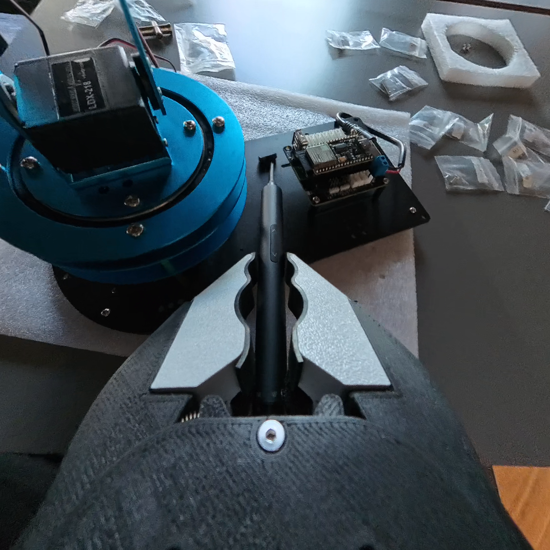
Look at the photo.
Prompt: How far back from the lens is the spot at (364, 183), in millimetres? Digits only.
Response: 179

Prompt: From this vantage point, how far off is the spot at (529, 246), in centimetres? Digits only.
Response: 20.8

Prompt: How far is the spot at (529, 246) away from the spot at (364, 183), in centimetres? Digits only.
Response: 16.8

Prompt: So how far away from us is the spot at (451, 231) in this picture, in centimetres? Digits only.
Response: 20.8

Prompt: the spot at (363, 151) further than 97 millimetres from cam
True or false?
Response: true

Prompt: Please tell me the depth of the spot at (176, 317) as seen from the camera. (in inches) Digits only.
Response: 3.4

